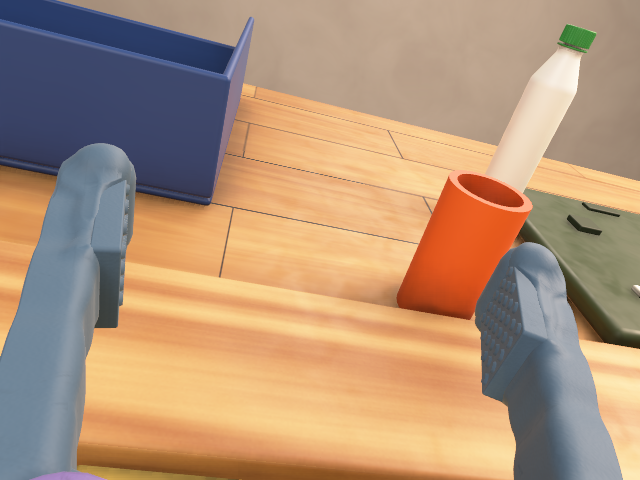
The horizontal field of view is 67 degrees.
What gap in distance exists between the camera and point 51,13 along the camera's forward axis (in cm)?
63.6

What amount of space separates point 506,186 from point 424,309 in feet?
0.356

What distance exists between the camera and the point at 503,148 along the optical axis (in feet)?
1.742

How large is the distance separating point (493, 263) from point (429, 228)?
0.165 feet

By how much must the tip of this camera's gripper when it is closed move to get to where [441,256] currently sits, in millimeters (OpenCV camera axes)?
(86, 12, 202)

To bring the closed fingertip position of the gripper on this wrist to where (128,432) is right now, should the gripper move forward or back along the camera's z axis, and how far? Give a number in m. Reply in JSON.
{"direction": "forward", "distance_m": 0.074}

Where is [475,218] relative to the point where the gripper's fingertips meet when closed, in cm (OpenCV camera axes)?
(10.2, -1.4, 18.0)

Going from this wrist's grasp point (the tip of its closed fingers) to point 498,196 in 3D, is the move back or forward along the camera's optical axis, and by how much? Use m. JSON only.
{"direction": "forward", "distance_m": 0.220}

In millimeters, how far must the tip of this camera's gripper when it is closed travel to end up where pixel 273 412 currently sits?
136

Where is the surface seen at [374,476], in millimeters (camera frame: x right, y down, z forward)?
(26, 113, 228)

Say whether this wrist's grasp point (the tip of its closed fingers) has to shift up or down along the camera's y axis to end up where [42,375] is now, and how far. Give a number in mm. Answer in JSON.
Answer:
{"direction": "down", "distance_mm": 20}

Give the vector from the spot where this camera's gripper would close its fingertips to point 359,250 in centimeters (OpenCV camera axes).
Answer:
(3.6, 1.0, 30.2)

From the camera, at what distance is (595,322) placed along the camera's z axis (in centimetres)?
42.0

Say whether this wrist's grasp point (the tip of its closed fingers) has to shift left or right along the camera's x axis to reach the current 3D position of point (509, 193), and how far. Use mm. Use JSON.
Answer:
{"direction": "right", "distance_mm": 138}

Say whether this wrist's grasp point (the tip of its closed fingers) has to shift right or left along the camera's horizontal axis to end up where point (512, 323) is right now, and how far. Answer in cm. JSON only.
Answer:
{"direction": "right", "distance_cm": 4.4}

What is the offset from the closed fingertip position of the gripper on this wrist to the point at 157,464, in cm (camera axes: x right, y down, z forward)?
(-7.2, 10.0, 7.7)

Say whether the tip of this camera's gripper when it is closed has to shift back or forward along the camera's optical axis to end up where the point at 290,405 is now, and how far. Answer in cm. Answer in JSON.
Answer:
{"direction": "forward", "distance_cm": 10.9}

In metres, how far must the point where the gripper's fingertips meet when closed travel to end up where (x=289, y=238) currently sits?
0.289

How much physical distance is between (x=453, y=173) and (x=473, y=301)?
0.095 m

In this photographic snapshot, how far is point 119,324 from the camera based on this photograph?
0.261m
